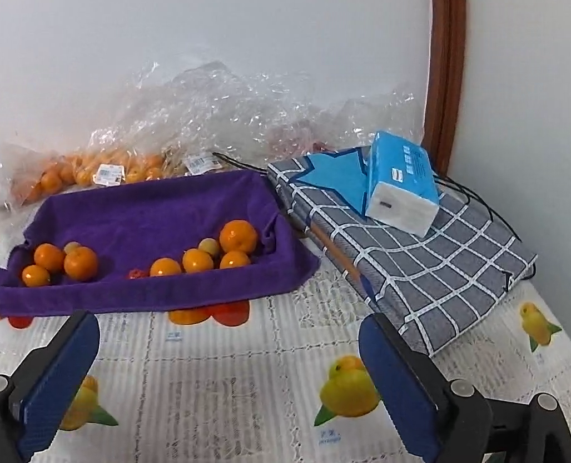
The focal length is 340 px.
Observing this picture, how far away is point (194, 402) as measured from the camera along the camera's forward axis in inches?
9.98

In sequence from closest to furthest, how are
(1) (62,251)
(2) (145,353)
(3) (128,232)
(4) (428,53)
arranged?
1. (2) (145,353)
2. (1) (62,251)
3. (3) (128,232)
4. (4) (428,53)

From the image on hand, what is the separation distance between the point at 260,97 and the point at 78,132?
0.358m

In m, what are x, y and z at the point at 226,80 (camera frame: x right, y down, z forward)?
(-0.098, -0.265, 0.551)

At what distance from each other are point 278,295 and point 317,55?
450 mm

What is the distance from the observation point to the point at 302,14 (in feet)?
1.716

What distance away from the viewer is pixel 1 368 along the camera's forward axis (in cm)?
23.8

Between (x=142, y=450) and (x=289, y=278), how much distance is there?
21.8cm

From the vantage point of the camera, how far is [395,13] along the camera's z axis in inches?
21.43

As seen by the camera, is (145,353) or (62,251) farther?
(62,251)

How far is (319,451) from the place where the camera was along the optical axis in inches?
8.81

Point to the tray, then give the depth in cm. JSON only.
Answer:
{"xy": [156, 215], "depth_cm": 45.8}

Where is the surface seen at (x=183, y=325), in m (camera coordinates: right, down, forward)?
(-0.099, 0.094, 0.319)

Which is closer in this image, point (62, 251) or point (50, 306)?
point (50, 306)

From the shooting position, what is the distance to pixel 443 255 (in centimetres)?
38.9

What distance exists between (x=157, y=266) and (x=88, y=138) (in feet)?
1.297

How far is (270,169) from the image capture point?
472 millimetres

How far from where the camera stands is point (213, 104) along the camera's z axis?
553 mm
